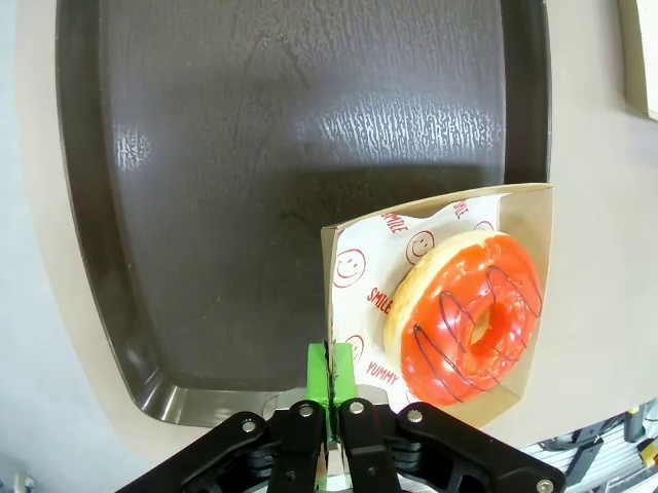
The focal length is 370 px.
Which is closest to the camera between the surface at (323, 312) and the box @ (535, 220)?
the box @ (535, 220)
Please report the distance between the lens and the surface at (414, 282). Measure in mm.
roughly 151 millimeters
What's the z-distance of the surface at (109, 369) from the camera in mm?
roughly 268 millimeters
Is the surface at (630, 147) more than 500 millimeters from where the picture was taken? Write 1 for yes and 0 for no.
0
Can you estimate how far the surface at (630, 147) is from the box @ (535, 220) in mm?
roughly 143 millimeters
